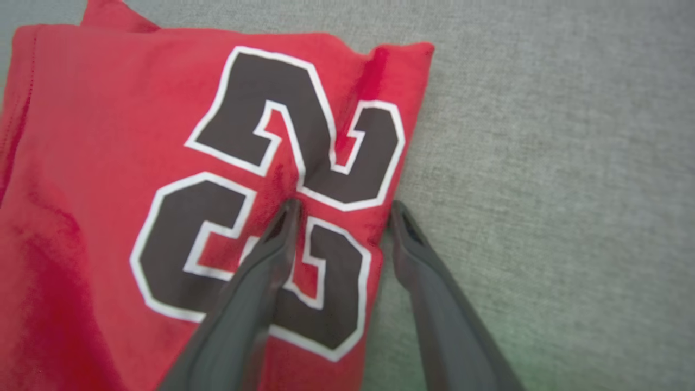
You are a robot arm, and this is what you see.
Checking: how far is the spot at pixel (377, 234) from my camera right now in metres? 0.092 m
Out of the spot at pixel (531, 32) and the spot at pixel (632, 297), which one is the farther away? the spot at pixel (531, 32)
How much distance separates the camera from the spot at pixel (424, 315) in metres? 0.069 m
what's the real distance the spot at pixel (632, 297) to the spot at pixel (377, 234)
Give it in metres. 0.080 m
